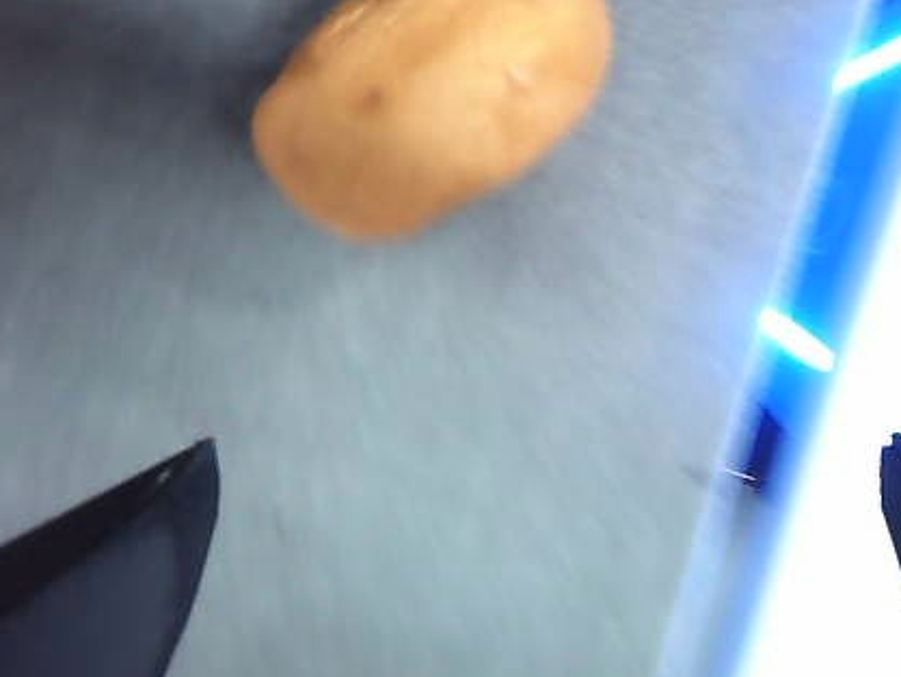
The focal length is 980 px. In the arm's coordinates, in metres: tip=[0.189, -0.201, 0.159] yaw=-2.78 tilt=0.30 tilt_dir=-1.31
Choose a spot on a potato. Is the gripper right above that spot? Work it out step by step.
Potato: at (452, 70)
Spot straight below the gripper: (536, 329)
Gap right in the image: about -0.019 m
Gap up in the image: about 0.067 m
Image right, in the arm's axes = (cos(yaw), sin(yaw)) = (cos(-2.78), sin(-2.78)) = (-0.935, -0.354)
Image up, in the arm's axes = (-sin(yaw), cos(yaw)) = (0.354, -0.935)
Move = gap right * image right + gap up * image up = -0.019 * (-0.935, -0.354) + 0.067 * (0.354, -0.935) = (0.041, -0.056) m
Goal = tip + move = (0.189, -0.201) + (0.041, -0.056) = (0.230, -0.257) m
Distance to move = sqrt(0.041^2 + (-0.056)^2) = 0.069 m
Lined up (within 0.02 m)? 0.069 >= 0.02, so no
